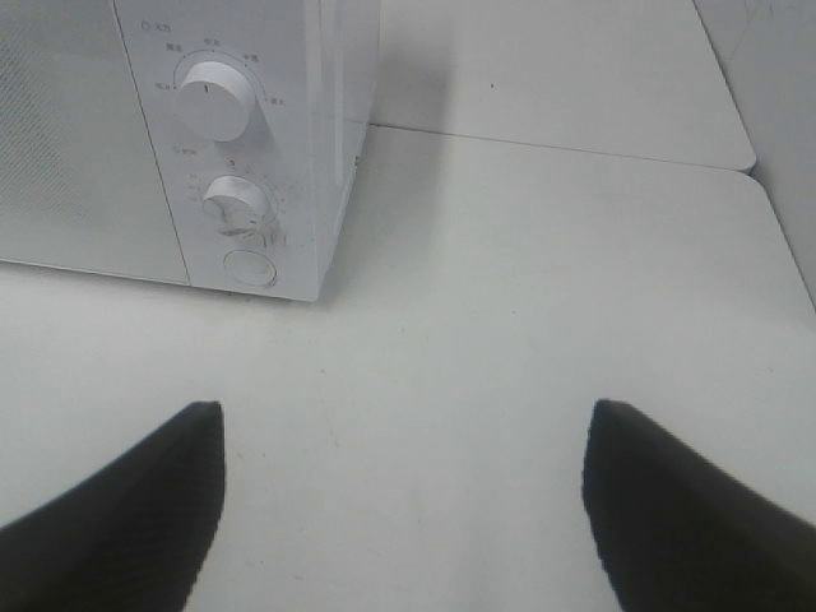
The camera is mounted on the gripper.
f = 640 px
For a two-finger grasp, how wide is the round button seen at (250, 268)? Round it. About 4 centimeters.
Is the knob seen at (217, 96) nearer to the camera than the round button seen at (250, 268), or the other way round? The knob.
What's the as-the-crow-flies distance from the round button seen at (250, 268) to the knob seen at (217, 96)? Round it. About 15 centimeters.
